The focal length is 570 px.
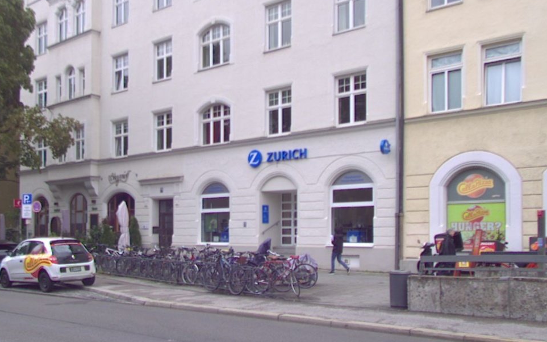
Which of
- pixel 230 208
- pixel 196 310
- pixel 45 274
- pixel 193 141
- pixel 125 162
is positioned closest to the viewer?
pixel 196 310

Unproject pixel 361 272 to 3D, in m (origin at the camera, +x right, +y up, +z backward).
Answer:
(3.16, -3.59, -20.77)

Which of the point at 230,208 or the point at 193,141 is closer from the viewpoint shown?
the point at 230,208

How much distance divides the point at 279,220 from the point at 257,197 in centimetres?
159

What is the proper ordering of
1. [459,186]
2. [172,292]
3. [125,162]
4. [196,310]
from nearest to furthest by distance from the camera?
1. [196,310]
2. [172,292]
3. [459,186]
4. [125,162]

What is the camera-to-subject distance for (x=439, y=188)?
19540 mm

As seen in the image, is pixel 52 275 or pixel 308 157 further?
pixel 308 157

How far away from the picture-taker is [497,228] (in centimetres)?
1854

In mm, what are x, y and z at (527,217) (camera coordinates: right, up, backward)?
(7641, -1424, -17905)

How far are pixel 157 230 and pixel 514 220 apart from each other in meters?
16.7

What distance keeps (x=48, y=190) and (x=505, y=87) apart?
25060 millimetres

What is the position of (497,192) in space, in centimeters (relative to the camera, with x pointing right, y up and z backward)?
(707, -71, -1881)

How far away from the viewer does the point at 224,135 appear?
84.7 feet

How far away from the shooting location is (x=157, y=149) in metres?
28.3

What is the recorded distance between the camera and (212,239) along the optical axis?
27708 millimetres

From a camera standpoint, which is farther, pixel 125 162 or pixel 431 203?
pixel 125 162

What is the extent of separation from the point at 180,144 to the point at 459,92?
1287 centimetres

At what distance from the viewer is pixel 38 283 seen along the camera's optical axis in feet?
52.7

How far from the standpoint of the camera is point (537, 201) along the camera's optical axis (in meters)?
17.8

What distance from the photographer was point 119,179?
29.4m

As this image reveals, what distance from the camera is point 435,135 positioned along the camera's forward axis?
1979 centimetres

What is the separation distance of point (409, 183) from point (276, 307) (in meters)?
9.67

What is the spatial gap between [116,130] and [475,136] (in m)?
18.9
